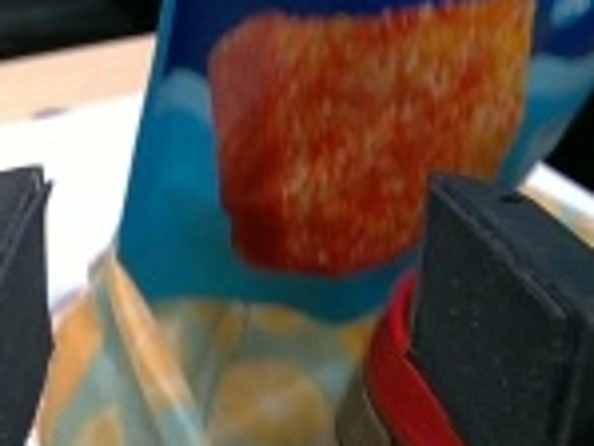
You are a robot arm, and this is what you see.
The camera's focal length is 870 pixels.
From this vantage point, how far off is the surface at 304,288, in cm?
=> 20.9 cm or so.
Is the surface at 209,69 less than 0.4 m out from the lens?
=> yes
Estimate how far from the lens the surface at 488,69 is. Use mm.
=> Approximately 185 mm.
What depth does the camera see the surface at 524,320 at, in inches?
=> I'd estimate 3.4 in.
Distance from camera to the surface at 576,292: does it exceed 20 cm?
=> no
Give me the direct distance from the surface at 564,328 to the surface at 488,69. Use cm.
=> approx 11.2 cm
